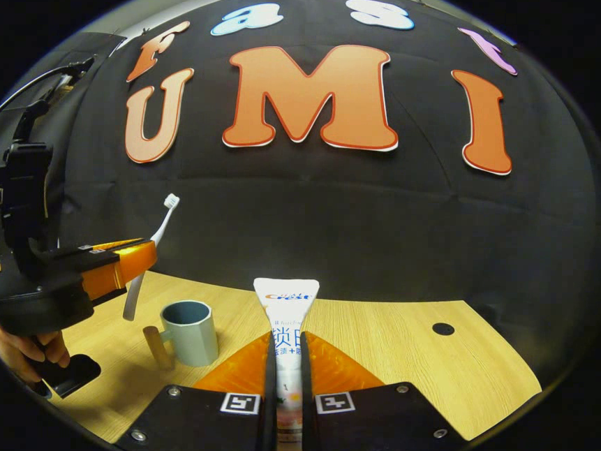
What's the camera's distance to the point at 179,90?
Approximately 41.0 cm.

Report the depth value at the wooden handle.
Approximately 19.4 cm.

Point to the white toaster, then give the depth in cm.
Not in the image.

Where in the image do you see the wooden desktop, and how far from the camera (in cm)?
429,371, 22.0 cm

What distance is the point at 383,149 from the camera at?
Approximately 37.3 cm.

